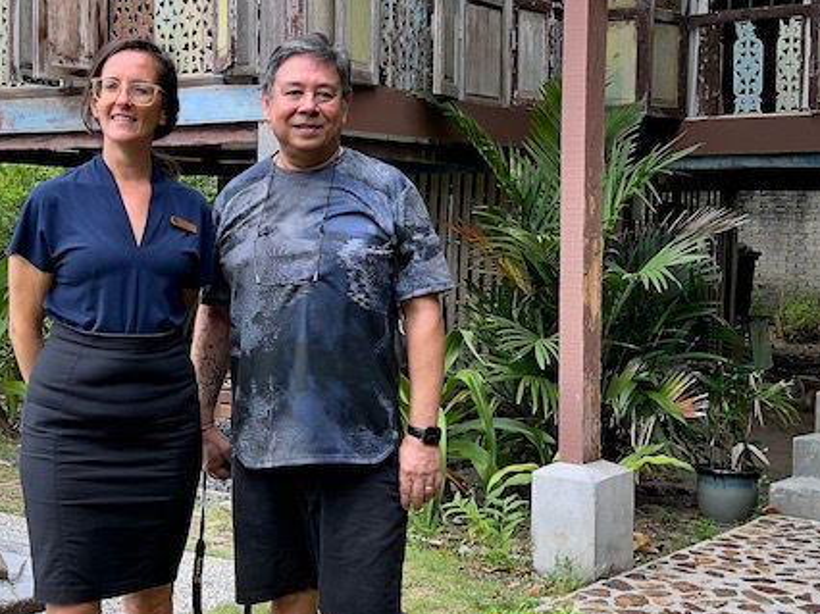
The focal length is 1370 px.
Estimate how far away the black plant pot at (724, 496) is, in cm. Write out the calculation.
Endpoints: (696, 492), (761, 492)
Physical span ≈ 31.8 cm
Span in the image = 761 - 696 = 65 px
Depth = focal length · physical span / span in the image = 1370 · 31.8 / 65 = 670.2 cm
